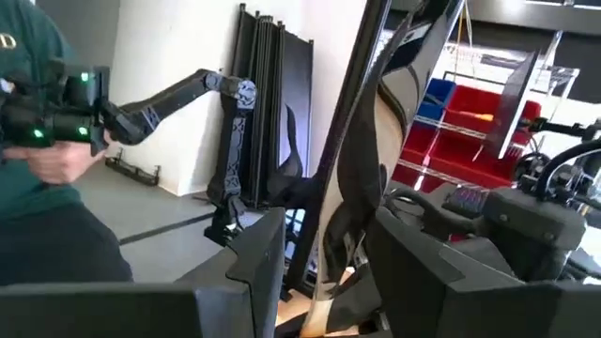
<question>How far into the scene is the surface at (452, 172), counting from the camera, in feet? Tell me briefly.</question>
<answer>Somewhere near 7.0 feet.</answer>
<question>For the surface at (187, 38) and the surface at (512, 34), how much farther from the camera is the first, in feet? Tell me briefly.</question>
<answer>Close to 2.2 feet.</answer>
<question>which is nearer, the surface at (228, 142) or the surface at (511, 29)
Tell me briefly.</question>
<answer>The surface at (228, 142), it seems.</answer>
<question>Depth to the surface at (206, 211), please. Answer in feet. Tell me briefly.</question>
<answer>It's 9.0 feet away.</answer>
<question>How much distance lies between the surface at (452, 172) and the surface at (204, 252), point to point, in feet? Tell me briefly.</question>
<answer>Best guess: 6.0 feet.</answer>
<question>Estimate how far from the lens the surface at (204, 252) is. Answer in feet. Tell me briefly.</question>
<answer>About 7.0 feet.</answer>
